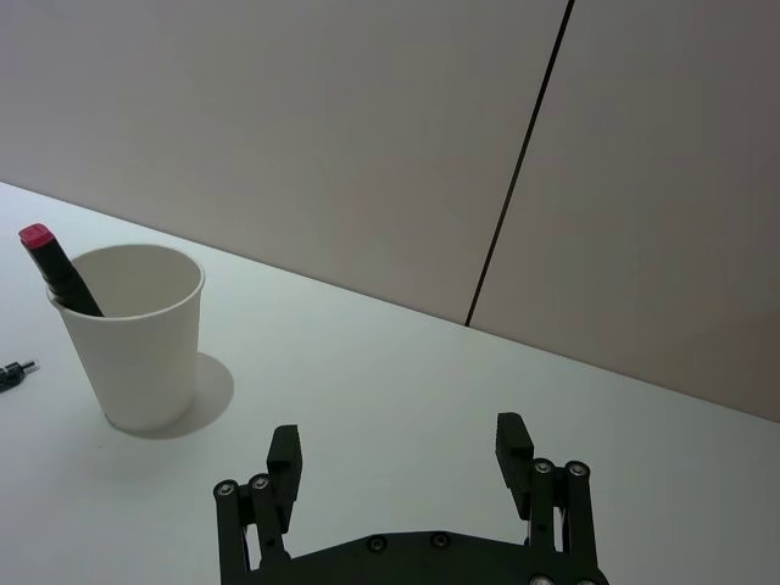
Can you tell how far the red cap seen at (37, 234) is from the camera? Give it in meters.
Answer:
0.243 metres.
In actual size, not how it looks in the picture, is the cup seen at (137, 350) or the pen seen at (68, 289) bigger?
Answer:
The cup.
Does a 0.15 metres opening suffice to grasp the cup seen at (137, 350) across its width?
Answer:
Yes.
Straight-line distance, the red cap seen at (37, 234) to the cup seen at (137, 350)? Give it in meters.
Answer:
0.083 metres.
